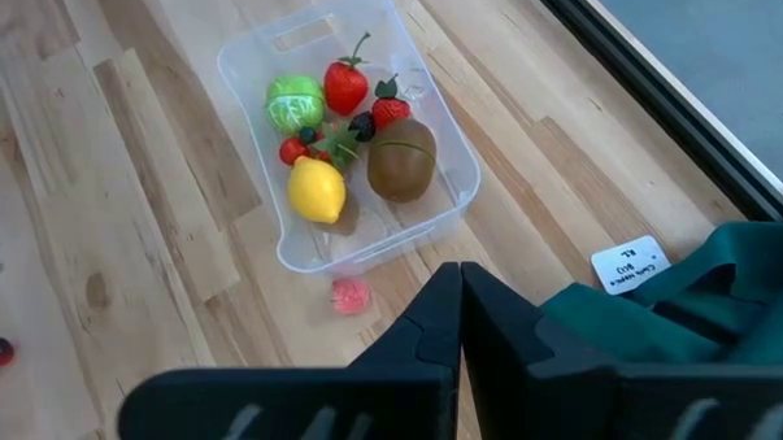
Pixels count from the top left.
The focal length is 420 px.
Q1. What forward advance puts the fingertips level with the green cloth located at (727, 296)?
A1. 17.5 cm or so.

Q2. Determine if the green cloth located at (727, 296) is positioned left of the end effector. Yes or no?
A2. No.

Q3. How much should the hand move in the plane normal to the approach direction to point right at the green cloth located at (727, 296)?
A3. Move 22.3 cm to the right and 11.6 cm down.

